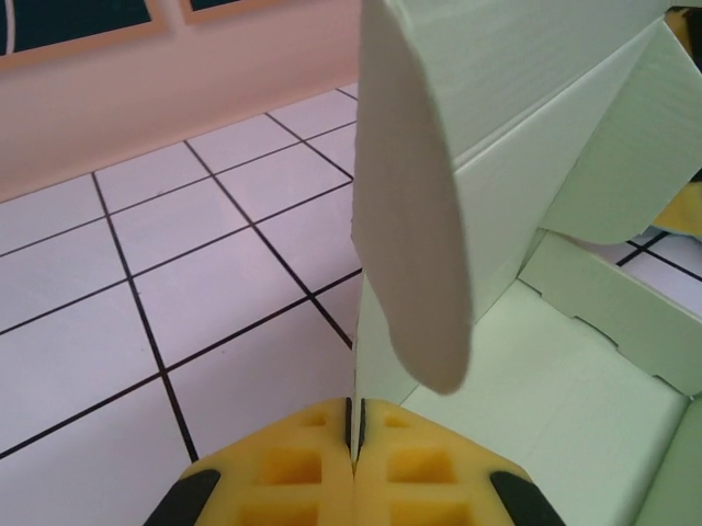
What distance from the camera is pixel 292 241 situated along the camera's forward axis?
330 mm

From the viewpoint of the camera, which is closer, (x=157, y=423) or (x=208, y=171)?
(x=157, y=423)

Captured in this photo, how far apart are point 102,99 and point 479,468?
0.519 metres

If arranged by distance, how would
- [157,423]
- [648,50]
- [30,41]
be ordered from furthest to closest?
[30,41] > [157,423] > [648,50]

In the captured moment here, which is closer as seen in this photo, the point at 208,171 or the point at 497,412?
the point at 497,412

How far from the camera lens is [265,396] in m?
0.235

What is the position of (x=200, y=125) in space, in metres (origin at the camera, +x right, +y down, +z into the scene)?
(-0.175, -0.165, 0.508)

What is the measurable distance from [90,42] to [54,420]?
14.54 inches

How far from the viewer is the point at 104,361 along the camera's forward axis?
264 millimetres

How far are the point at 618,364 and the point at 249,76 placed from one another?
19.03 inches

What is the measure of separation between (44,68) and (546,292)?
1.594ft

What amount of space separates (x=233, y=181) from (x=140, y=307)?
0.158m

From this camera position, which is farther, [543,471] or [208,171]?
[208,171]

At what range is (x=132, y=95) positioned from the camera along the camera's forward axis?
1.525 feet

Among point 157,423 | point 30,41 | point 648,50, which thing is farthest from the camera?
point 30,41

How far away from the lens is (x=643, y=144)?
6.79 inches

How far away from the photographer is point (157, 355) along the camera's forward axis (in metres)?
0.262

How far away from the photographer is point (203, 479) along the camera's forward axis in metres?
0.061

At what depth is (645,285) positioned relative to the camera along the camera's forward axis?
20.6 cm

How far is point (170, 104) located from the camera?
488 mm

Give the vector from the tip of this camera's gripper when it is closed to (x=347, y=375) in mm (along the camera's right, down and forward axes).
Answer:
(-2, 26, 145)

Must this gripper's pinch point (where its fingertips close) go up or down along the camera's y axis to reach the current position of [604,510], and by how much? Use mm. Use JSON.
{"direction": "down", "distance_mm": 66}

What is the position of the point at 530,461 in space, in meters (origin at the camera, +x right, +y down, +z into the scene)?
(0.081, 0.087, 0.191)

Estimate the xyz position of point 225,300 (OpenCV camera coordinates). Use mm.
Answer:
(-83, 24, 291)

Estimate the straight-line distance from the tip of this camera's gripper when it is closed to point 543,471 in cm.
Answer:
13.8

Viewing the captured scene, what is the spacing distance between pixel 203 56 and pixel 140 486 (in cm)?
44.3

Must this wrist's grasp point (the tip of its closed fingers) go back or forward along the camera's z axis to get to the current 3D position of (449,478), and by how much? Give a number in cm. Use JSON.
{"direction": "back", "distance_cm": 2.6}
